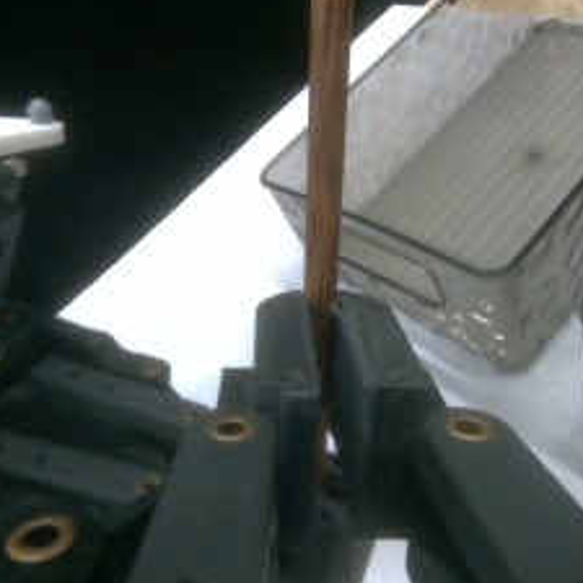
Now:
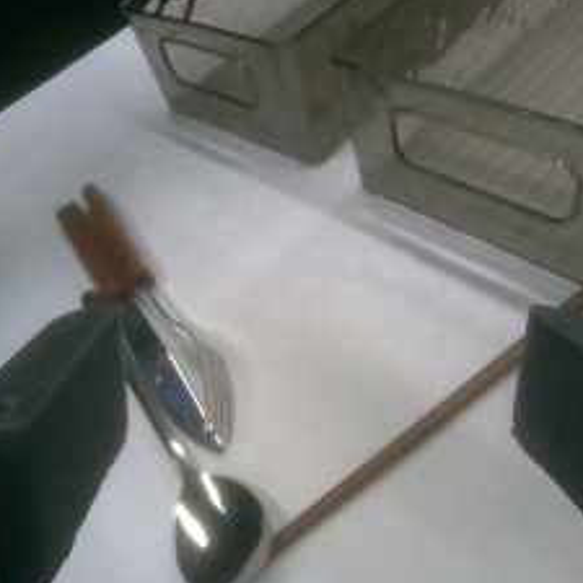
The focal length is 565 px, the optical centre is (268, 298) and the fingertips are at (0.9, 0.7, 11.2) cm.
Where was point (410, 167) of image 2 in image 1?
out of view
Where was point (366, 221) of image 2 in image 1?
out of view
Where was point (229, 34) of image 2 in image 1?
[423, 249]
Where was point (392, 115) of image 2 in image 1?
out of view
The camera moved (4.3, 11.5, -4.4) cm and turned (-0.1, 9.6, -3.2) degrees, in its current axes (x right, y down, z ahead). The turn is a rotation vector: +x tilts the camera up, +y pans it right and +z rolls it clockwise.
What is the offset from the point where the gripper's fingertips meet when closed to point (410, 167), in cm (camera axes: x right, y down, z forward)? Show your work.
Same point in image 1: out of view, so can't triangulate
Depth: about 25.7 cm
Right of the camera = (x - centre x) * depth / focal length = (410 - 268) * 25.7 / 565 = 6.5 cm
Down from the camera = (y - centre y) * depth / focal length = (167 - 298) * 25.7 / 565 = -6.0 cm
From the fingertips = (right, down, depth) - fingertips = (6.5, -6.0, 25.7) - (0.9, 0.7, 11.2) = (5.6, -6.7, 14.5) cm
Between the fingers? no
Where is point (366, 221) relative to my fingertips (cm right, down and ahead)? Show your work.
Same point in image 1: out of view, so can't triangulate
Depth: about 28.7 cm
Right of the camera = (x - centre x) * depth / focal length = (366 - 268) * 28.7 / 565 = 5.0 cm
Down from the camera = (y - centre y) * depth / focal length = (221 - 298) * 28.7 / 565 = -3.9 cm
From the fingertips = (right, down, depth) - fingertips = (5.0, -3.9, 28.7) - (0.9, 0.7, 11.2) = (4.1, -4.6, 17.5) cm
Between the fingers? no
